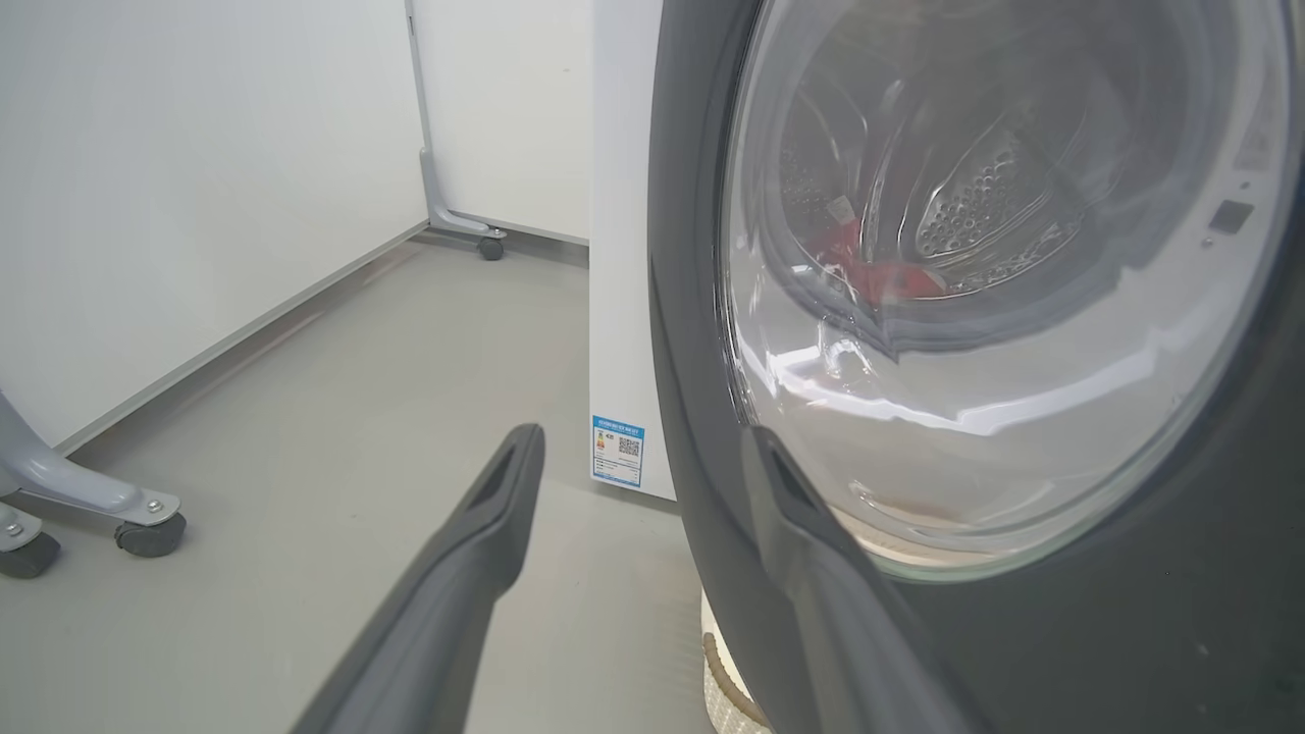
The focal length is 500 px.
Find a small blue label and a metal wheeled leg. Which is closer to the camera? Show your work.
Small blue label: pixel (618, 436), depth ≈ 57.4 cm
Metal wheeled leg: pixel (93, 487), depth ≈ 51.7 cm
Compare the depths: 51.7 < 57.4
Answer: metal wheeled leg
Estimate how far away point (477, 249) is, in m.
1.140
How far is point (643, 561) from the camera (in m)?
0.573
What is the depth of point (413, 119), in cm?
100.4
